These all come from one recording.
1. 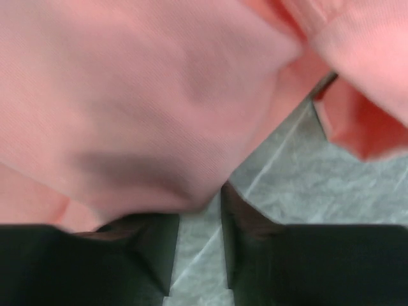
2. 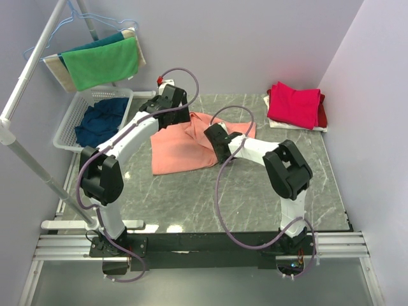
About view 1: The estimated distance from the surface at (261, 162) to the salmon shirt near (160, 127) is 9.0 cm.
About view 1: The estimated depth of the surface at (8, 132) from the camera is 8.5 cm.
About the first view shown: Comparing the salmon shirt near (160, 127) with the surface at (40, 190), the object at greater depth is the surface at (40, 190).
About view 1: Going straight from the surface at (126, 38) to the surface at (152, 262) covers 7.0 cm.
